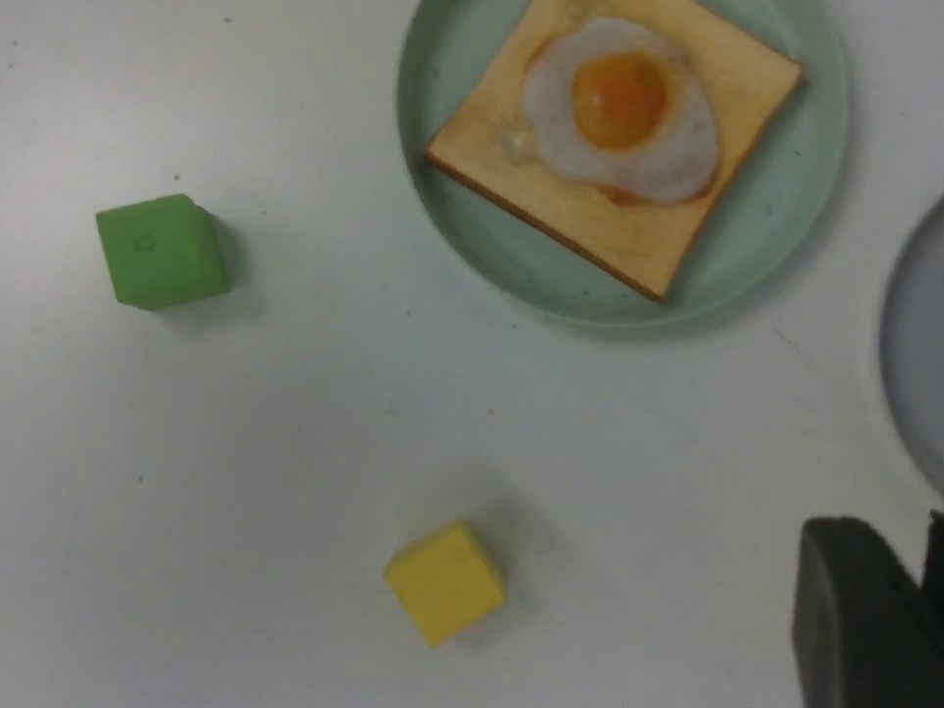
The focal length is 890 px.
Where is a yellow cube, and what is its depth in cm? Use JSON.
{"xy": [442, 573], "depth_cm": 35.9}
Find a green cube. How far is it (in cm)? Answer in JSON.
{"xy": [157, 234], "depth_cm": 35.2}
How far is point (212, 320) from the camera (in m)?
0.394
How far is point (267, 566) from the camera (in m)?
0.395
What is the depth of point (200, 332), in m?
0.393
